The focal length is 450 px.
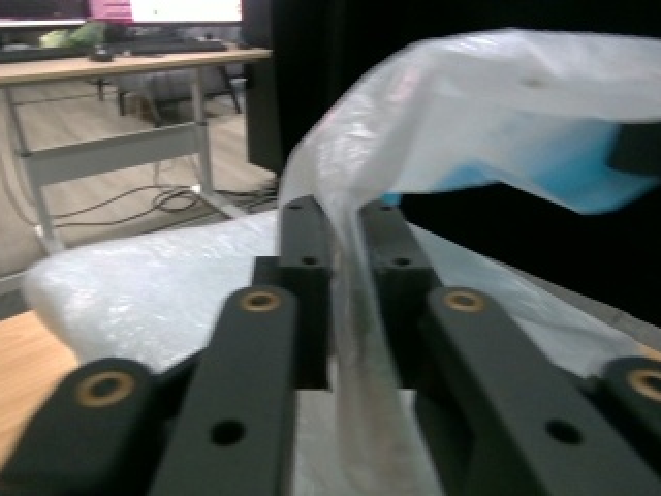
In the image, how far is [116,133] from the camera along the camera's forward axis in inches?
122.32

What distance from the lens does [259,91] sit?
1991 mm

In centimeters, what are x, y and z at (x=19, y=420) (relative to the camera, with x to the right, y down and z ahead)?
(-27.0, 15.0, 37.4)

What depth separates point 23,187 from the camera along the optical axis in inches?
87.95

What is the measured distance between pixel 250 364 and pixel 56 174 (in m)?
1.969

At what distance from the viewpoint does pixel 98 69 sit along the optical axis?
4.332 ft

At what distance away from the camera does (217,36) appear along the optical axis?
73.19 inches

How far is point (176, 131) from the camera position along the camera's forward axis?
1.989m

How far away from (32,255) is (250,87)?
3.848 ft

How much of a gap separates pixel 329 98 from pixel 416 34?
37.3 centimetres

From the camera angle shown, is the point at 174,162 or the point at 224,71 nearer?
the point at 174,162

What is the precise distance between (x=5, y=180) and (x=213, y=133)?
1.365 m

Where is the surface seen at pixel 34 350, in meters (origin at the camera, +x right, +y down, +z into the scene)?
(-0.307, 0.106, 0.447)

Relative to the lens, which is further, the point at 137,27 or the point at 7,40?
the point at 137,27

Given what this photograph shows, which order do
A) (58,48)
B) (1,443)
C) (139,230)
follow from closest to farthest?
(1,443)
(58,48)
(139,230)

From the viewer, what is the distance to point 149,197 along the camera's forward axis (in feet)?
7.324

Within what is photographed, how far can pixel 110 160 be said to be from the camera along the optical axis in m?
1.821

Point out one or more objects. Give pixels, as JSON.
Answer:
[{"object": "thin film", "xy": [511, 114]}]
